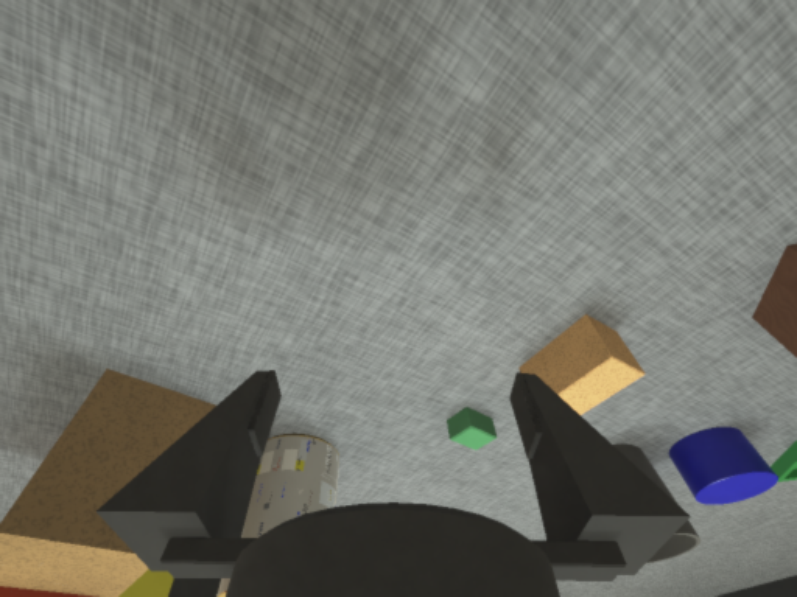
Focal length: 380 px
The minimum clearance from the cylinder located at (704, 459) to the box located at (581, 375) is 0.177 m.
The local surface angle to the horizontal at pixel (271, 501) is 90 degrees.
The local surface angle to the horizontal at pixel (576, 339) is 90 degrees.
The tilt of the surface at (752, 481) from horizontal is 1 degree.
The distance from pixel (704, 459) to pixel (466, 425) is 0.222 m.
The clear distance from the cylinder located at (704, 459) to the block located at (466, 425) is 0.191 m.
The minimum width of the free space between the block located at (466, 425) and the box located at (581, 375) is 0.056 m.
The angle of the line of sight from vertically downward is 40 degrees.
